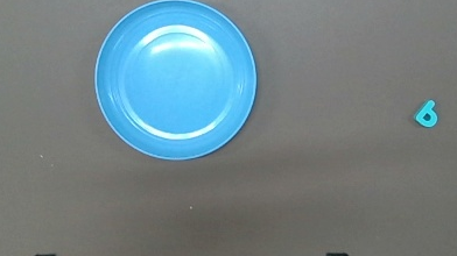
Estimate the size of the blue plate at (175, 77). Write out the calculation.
Physical span: about 19.8 cm
Edges: (118, 22), (232, 135)
Span in pixels = sqrt((232 - 118)^2 + (135 - 22)^2) = 161 px
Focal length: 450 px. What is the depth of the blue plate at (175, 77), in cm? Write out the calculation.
Depth = focal length * physical span / span in pixels = 450 * 19.8 / 161 = 55.3 cm
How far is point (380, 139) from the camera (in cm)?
57.5
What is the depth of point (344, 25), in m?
0.566
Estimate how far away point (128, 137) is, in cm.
56.4
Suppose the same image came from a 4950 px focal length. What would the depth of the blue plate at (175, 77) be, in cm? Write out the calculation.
Depth = focal length * physical span / span in pixels = 4950 * 19.8 / 161 = 608.8 cm
